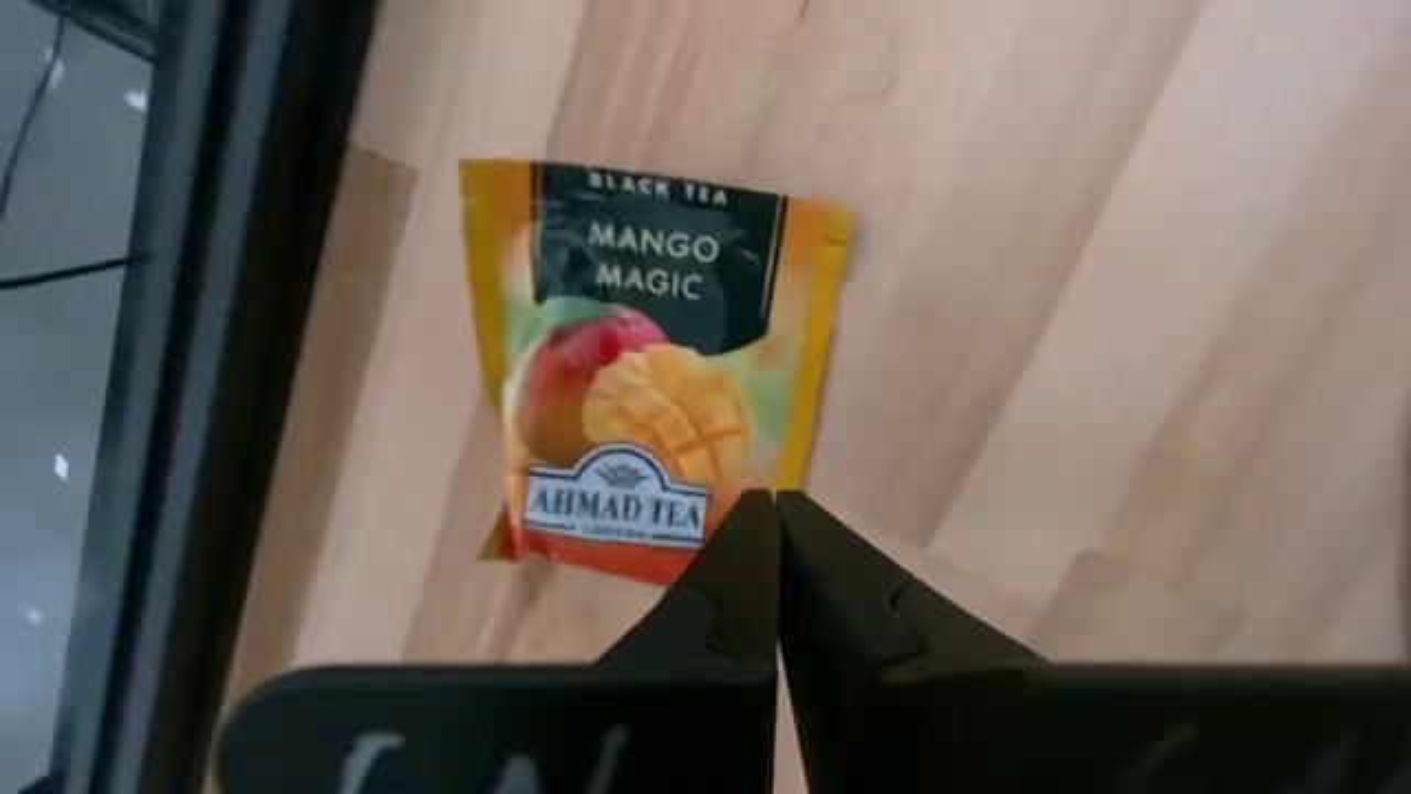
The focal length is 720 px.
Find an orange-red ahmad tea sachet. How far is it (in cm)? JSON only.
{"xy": [658, 279], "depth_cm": 12.3}
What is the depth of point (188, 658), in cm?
16.4
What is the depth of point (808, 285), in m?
0.121
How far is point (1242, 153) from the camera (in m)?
0.104
